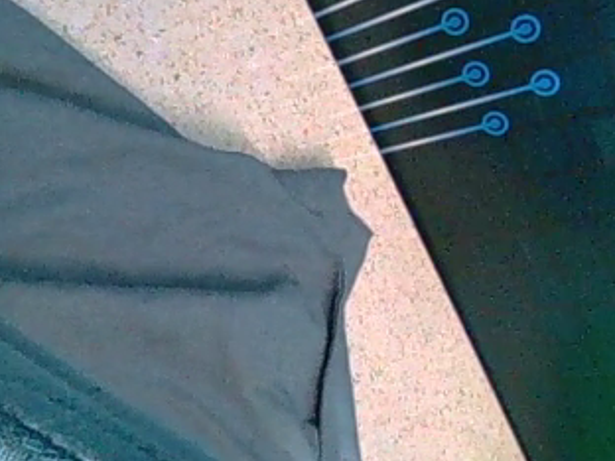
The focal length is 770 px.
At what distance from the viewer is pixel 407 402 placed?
0.569 metres

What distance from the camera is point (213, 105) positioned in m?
0.449

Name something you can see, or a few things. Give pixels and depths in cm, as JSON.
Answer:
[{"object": "t-shirt", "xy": [75, 316], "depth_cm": 35.2}]

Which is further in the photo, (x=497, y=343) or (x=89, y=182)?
(x=497, y=343)

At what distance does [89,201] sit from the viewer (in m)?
0.369

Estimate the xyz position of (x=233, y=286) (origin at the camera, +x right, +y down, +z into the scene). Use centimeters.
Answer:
(-4.3, 3.2, 43.8)

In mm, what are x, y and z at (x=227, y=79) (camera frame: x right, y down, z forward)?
(-48, -89, 461)

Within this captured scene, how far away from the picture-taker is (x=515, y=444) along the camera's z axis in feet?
2.281

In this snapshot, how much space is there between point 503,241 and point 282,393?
0.735ft

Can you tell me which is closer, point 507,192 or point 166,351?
point 166,351

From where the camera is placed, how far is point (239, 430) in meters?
0.417

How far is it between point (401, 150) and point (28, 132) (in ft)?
0.998

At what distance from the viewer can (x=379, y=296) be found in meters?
0.558

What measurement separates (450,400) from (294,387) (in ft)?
0.665

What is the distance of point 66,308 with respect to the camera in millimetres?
349

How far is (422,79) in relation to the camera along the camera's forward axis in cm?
53.9

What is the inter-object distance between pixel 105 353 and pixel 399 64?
0.960 feet

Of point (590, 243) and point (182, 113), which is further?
point (590, 243)
